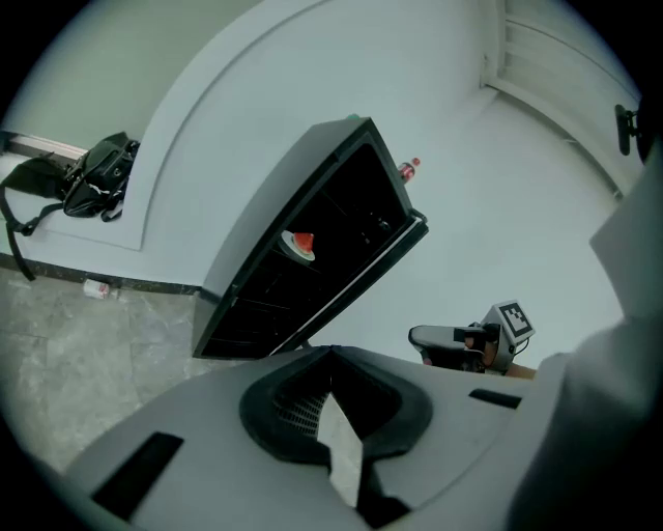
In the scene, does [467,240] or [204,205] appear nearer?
[204,205]

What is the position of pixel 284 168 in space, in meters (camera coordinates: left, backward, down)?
(0.137, -0.406, -0.288)

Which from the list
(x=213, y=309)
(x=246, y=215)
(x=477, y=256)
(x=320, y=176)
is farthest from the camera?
(x=477, y=256)

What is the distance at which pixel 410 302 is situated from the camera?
0.762m

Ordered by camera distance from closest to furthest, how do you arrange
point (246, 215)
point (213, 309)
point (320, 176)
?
point (320, 176) < point (213, 309) < point (246, 215)

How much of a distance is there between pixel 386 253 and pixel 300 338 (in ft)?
1.651

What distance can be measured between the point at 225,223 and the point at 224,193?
0.130m

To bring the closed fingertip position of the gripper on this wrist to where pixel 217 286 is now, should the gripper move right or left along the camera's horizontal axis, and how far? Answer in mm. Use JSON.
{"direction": "left", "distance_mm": 385}

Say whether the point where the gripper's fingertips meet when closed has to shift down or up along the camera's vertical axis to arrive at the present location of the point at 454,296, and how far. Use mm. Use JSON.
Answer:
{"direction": "down", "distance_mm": 96}

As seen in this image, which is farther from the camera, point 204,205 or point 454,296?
point 454,296

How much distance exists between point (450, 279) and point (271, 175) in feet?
2.967

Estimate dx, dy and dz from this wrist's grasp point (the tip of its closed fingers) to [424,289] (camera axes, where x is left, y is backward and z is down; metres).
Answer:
(-0.471, -0.623, 0.067)

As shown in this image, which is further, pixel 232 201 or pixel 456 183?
pixel 456 183

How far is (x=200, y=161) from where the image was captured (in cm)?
34.6

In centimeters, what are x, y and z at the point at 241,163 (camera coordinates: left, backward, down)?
(29.8, -42.6, -34.5)

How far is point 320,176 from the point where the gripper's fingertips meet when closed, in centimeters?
28.7

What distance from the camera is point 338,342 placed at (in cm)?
94.4

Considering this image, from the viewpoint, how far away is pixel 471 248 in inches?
24.61

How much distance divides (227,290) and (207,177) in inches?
15.05

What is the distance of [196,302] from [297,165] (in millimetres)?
878

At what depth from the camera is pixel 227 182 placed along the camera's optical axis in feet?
1.458

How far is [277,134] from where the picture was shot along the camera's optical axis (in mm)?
412

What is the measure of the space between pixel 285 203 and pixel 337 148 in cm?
14.7

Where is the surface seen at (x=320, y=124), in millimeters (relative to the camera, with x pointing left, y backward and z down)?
(33, -387, -439)

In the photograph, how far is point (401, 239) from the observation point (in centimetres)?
50.0

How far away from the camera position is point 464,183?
24.93 inches

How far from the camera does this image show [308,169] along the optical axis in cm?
29.0
